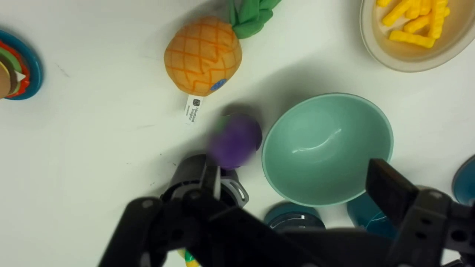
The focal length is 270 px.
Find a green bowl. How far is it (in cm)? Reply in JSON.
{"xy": [327, 148], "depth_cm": 42.9}
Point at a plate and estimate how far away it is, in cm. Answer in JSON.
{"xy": [419, 58], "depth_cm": 36.2}
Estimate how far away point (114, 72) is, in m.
0.39
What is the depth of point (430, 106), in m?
0.42
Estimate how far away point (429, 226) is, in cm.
8.8
